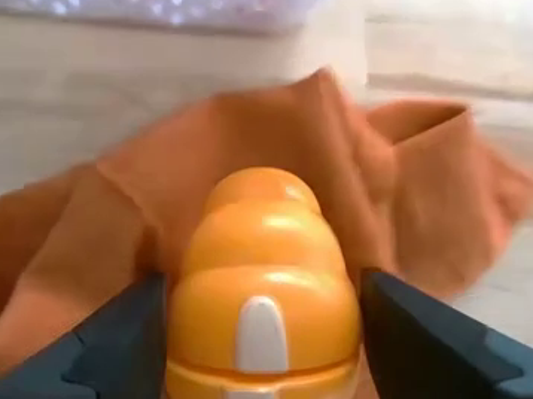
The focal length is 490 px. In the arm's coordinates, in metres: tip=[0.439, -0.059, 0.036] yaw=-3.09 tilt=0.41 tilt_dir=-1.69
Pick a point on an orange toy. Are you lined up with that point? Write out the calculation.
Orange toy: at (265, 310)
Where the gripper would land: (271, 289)
Offset right in the image ≈ -0.005 m
Offset up in the image ≈ -0.001 m
Image right, in the arm's axes = (cos(yaw), sin(yaw)) = (cos(-3.09), sin(-3.09)) = (-0.999, -0.052)
Image up, in the arm's axes = (-sin(yaw), cos(yaw)) = (0.052, -0.999)
Move = offset right * image right + offset up * image up = -0.005 * (-0.999, -0.052) + (-0.001) * (0.052, -0.999) = (0.005, 0.001) m
Goal = tip + move = (0.439, -0.059) + (0.005, 0.001) = (0.444, -0.058) m
Distance to move = sqrt(0.005^2 + 0.001^2) = 0.005 m
Lined up (within 0.02 m)? 0.005 < 0.02, so yes
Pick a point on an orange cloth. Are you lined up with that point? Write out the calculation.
Orange cloth: at (425, 197)
Where the gripper would land: (271, 289)
Offset right in the image ≈ 0.053 m
Offset up in the image ≈ 0.023 m
Image right, in the arm's axes = (cos(yaw), sin(yaw)) = (cos(-3.09), sin(-3.09)) = (-0.999, -0.052)
Image up, in the arm's axes = (-sin(yaw), cos(yaw)) = (0.052, -0.999)
Move = offset right * image right + offset up * image up = 0.053 * (-0.999, -0.052) + 0.023 * (0.052, -0.999) = (-0.052, -0.026) m
Goal = tip + move = (0.439, -0.059) + (-0.052, -0.026) = (0.387, -0.085) m
Distance to move = sqrt((-0.052)^2 + (-0.026)^2) = 0.058 m
Lined up (within 0.02 m)? 0.058 >= 0.02, so no
